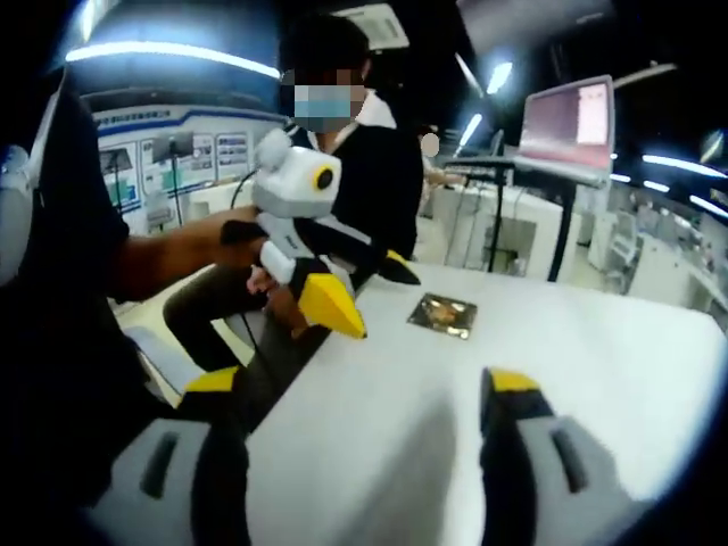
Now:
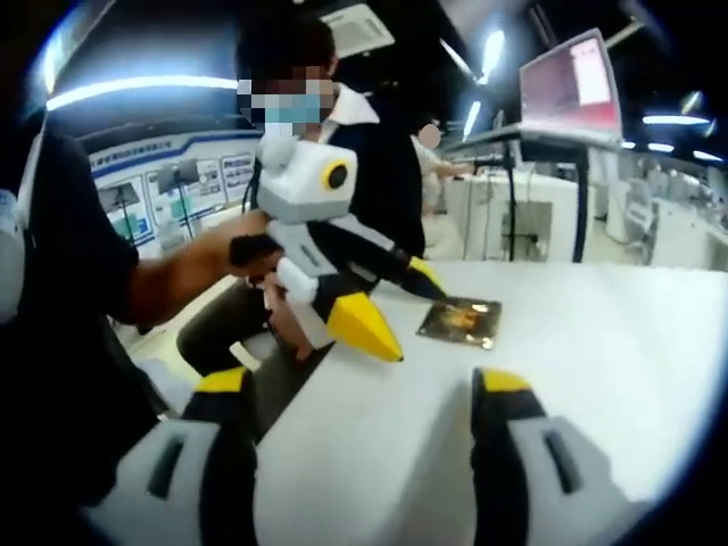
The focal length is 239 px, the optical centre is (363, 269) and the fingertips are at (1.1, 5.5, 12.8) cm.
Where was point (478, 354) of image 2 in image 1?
[456, 343]
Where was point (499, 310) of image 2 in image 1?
[475, 311]
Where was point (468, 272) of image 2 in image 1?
[448, 276]
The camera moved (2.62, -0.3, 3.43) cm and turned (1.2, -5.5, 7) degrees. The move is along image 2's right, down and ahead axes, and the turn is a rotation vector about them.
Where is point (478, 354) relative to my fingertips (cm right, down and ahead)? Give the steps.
In image 1: (456, 343)
Lens distortion: too large to triangulate
Depth ≈ 14.9 cm
Right of the camera ≈ 8.2 cm
Down from the camera ≈ 6.1 cm
Offset = (right, down, depth) - fingertips = (8.2, 6.1, 14.9) - (1.1, 5.5, 12.8) = (7.1, 0.6, 2.1) cm
Between the fingers? no
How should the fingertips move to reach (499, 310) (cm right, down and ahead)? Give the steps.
In image 1: (475, 311)
Lens distortion: too large to triangulate
Depth ≈ 18.7 cm
Right of the camera ≈ 12.2 cm
Down from the camera ≈ 3.8 cm
Offset = (right, down, depth) - fingertips = (12.2, 3.8, 18.7) - (1.1, 5.5, 12.8) = (11.1, -1.7, 5.9) cm
Between the fingers? no
